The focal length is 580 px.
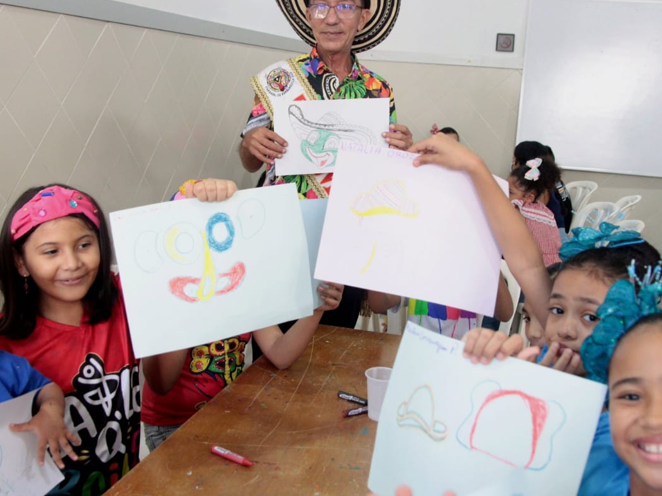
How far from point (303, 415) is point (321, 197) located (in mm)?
813

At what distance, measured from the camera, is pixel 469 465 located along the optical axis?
0.84 meters

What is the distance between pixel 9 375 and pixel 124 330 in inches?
12.7

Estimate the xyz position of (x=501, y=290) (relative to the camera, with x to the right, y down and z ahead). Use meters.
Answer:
(0.48, 0.12, 1.62)

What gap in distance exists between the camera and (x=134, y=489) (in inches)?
41.2

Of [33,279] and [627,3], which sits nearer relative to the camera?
[33,279]

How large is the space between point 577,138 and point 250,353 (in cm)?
415

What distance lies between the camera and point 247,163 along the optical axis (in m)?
2.13

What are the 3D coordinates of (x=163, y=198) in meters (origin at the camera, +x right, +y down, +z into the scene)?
(-0.81, -0.24, 2.81)

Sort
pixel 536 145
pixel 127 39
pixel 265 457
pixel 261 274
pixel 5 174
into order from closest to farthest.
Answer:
pixel 265 457, pixel 261 274, pixel 5 174, pixel 127 39, pixel 536 145

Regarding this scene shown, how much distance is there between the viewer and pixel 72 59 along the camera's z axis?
84.0 inches

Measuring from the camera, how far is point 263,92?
1893mm

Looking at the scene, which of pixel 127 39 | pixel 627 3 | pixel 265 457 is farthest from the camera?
pixel 627 3

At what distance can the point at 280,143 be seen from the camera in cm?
179

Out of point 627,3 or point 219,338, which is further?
point 627,3

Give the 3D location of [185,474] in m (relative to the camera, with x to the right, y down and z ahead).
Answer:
(-0.27, 0.42, 1.09)

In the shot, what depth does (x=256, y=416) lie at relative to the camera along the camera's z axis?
1.31 metres

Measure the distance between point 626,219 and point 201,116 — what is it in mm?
4049

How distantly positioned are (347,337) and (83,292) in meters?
0.76

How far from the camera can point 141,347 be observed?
4.06 feet

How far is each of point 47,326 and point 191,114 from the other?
5.59 ft

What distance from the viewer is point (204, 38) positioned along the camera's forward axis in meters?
2.96
